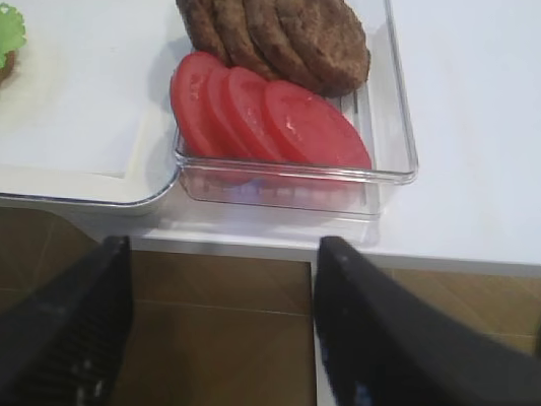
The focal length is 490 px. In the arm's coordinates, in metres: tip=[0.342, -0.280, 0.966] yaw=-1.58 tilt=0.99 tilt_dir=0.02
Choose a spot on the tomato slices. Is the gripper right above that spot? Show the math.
Tomato slices: at (269, 120)
Spot straight below the gripper: (234, 396)
Error right in the image ≈ 0.022 m
Error up in the image ≈ 0.134 m
Image right, in the arm's axes = (cos(yaw), sin(yaw)) = (cos(-1.58), sin(-1.58)) = (-0.009, -1.000)
Image up, in the arm's axes = (-sin(yaw), cos(yaw)) = (1.000, -0.009)
Move = error right × image right + error up × image up = 0.022 × (-0.009, -1.000) + 0.134 × (1.000, -0.009) = (0.134, -0.023) m
Goal = tip + move = (0.342, -0.280) + (0.134, -0.023) = (0.476, -0.303) m
Distance to move = √(0.134² + (-0.023)²) = 0.136 m
Lined up (within 0.02 m)? 0.136 ≥ 0.02, so no
